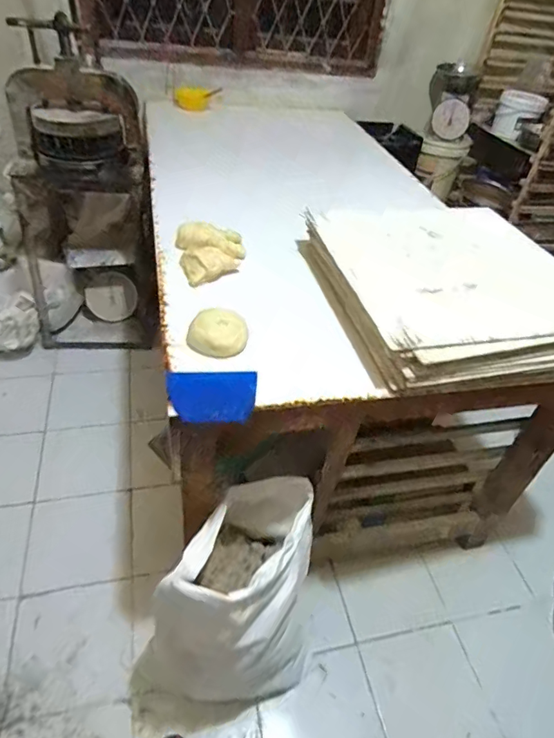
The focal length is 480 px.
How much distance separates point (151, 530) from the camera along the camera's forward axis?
1.417 m

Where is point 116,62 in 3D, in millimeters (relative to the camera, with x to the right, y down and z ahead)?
(-665, -1272, 1975)

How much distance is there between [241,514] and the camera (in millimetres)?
1116

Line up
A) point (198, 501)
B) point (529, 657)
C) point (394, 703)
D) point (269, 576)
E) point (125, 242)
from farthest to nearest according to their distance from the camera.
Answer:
point (125, 242)
point (529, 657)
point (394, 703)
point (198, 501)
point (269, 576)

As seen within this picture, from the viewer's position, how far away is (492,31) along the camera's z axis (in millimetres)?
2192

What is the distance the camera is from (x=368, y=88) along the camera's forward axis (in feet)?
7.645

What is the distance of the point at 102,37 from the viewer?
1927 millimetres

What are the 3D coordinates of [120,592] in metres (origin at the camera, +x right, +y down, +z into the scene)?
(-0.432, 0.616, 1.310)

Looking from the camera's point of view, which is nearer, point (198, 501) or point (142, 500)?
point (198, 501)

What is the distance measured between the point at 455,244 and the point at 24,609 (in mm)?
1547

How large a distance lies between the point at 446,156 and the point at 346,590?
2.123 m

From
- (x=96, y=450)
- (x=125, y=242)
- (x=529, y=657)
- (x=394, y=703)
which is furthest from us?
(x=125, y=242)

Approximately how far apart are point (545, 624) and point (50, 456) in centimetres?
164.1

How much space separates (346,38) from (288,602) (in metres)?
2.428

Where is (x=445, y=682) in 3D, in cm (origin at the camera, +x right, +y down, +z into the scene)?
(45.4, 84.7, 128.3)

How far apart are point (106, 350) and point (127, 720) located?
1423 mm

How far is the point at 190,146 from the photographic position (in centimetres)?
151.3

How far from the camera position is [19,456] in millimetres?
1576

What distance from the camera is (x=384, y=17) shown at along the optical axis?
7.142ft

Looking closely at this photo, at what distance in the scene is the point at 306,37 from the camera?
224.8cm

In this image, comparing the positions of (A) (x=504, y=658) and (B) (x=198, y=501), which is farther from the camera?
(A) (x=504, y=658)

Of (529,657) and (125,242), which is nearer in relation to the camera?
(529,657)

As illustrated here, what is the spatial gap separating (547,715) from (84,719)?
1.184 m
